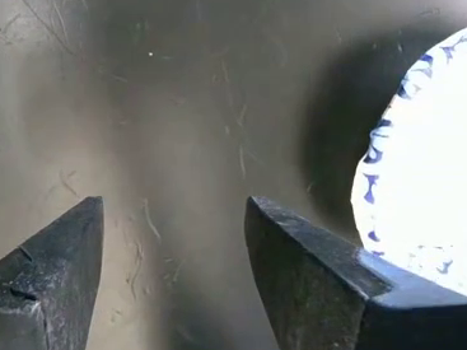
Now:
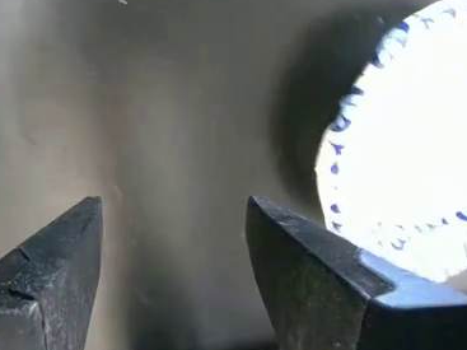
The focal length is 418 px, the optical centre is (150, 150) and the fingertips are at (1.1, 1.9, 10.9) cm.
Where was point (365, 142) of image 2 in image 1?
[399, 170]
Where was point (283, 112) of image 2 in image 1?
[309, 143]
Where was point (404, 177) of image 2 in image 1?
[439, 199]
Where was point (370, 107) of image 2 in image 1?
[403, 137]
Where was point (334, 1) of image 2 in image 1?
[351, 32]
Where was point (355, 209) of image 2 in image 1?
[394, 235]
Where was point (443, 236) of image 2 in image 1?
out of view
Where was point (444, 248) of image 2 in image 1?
out of view
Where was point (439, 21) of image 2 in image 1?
[462, 50]
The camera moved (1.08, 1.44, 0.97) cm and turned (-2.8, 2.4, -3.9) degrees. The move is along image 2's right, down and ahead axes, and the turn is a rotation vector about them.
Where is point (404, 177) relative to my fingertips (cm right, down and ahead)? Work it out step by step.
Match in image 1: (439, 199)
Lens distortion: small
Without the rotation = (439, 199) rotated by (2.8, -2.4, 3.9) degrees = (409, 196)
Disparity in y = 196 - 177 = 19 px
Pixels from centre = 196 - 150 = 46 px
Depth = (focal length * move down - pixels from centre * move ahead) / disparity = (418 * 1.44 - 46 * 0.97) / 19 = (601.92 - 44.62) / 19 = 557.3 / 19 = 29.3 cm
Right of the camera ~ 18.0 cm
Down from the camera ~ 1.9 cm
Offset = (right, down, depth) - fingertips = (18.0, 1.9, 29.3) - (1.1, 1.9, 10.9) = (16.9, 0.0, 18.4) cm
If I closed now, would that point be between the fingertips? no
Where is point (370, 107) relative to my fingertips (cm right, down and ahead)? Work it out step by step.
Match in image 1: (403, 137)
Lens distortion: small
Without the rotation = (403, 137) rotated by (2.8, -2.4, 3.9) degrees = (381, 133)
Disparity in y = 133 - 107 = 26 px
Pixels from centre = 133 - 150 = -17 px
Depth = (focal length * move down - pixels from centre * move ahead) / disparity = (418 * 1.44 - (-17) * 0.97) / 26 = (601.92 - (-16.49)) / 26 = 618.41 / 26 = 23.8 cm
Right of the camera ~ 12.7 cm
Down from the camera ~ -2.4 cm
Offset = (right, down, depth) - fingertips = (12.7, -2.4, 23.8) - (1.1, 1.9, 10.9) = (11.6, -4.3, 12.9) cm
If I closed now, would that point be between the fingertips? no
